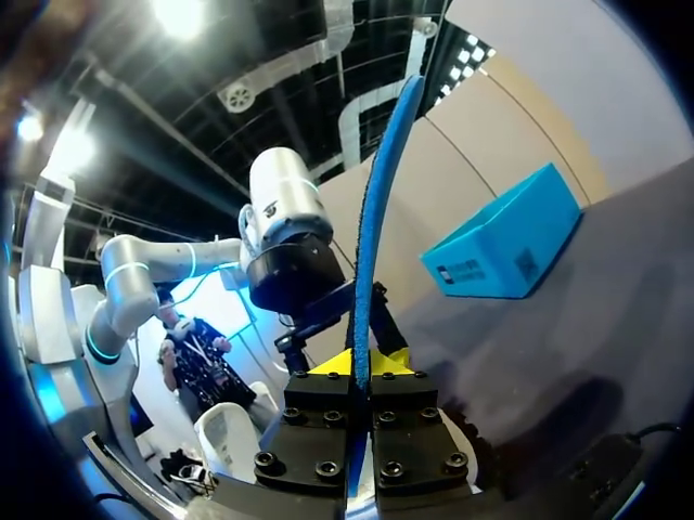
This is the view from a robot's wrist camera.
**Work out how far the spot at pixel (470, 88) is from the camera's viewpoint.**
1.43 m.

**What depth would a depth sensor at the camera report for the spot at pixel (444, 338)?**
0.41 m.

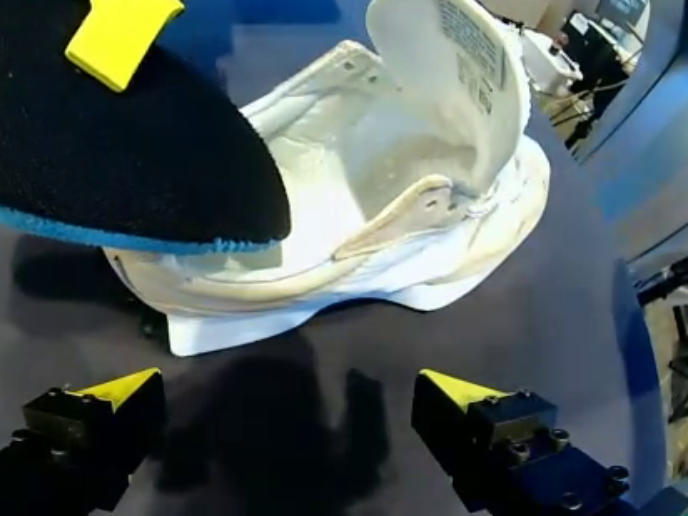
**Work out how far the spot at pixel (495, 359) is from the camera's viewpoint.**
0.22 m.

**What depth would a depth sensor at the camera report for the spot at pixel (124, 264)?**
0.11 m.

